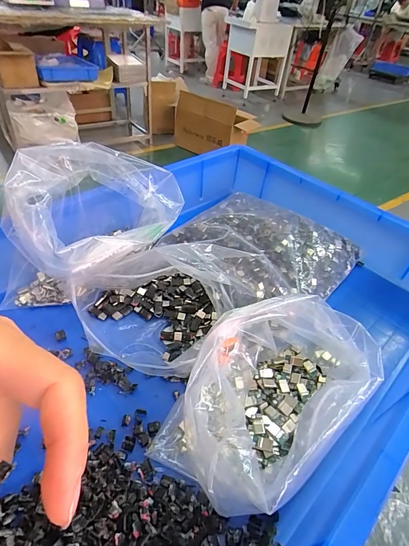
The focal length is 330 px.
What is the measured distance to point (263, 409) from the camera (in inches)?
10.30

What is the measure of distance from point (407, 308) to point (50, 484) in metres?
0.395

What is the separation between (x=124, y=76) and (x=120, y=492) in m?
2.865

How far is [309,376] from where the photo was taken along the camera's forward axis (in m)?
0.283

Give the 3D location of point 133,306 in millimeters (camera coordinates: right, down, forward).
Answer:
(-72, 35, 338)

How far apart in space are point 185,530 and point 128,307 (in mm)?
193

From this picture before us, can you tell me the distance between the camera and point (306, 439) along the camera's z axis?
0.195m

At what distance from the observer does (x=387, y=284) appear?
414 mm

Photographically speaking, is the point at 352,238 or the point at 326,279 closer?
the point at 326,279

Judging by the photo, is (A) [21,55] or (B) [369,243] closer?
(B) [369,243]

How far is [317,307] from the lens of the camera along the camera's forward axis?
10.75 inches

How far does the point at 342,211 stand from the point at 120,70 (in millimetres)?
2621

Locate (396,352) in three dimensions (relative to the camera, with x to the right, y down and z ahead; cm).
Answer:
(19.1, 7.9, 33.0)

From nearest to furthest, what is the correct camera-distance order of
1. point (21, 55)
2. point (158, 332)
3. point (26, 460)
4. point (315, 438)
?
point (315, 438)
point (26, 460)
point (158, 332)
point (21, 55)

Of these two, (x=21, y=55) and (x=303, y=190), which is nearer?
(x=303, y=190)

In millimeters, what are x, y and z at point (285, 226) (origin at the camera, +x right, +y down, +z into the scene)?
(101, -58, 413)

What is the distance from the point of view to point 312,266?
1.240 feet

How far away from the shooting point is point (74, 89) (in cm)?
233.4

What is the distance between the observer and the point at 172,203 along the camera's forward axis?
0.341m

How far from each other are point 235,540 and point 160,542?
0.047 metres

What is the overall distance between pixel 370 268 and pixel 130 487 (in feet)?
1.199

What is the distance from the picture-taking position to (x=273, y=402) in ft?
0.869

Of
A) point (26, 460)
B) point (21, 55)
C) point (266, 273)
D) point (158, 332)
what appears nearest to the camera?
point (26, 460)
